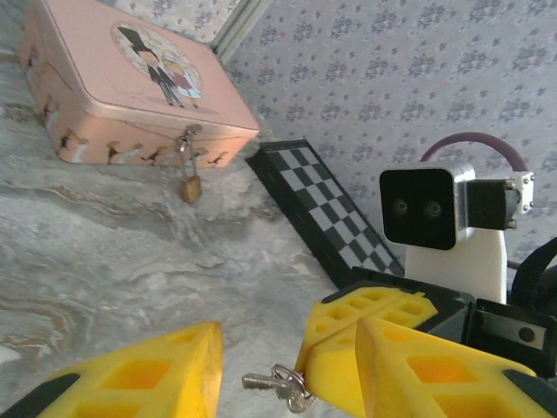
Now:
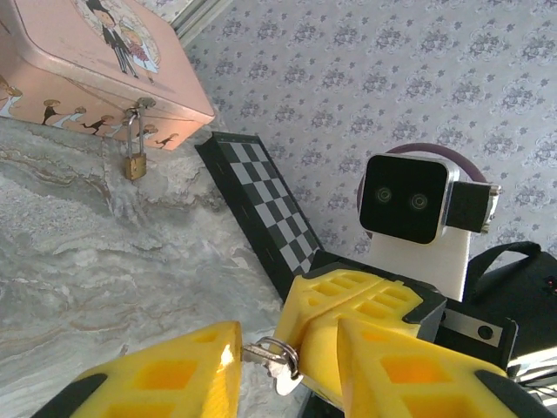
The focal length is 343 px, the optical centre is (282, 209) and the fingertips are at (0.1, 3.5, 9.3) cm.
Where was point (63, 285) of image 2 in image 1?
[140, 308]
